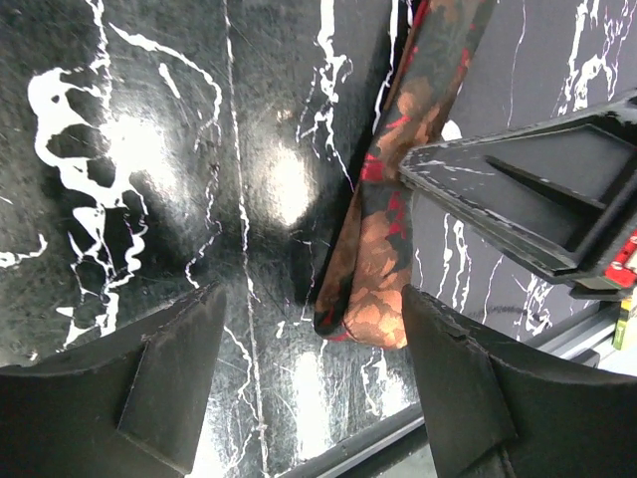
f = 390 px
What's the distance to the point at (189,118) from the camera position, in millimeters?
138
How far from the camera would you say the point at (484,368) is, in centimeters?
8
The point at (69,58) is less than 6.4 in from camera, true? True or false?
true
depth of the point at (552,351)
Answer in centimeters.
35
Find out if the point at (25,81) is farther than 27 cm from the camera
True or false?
false
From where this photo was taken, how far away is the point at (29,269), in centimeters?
12
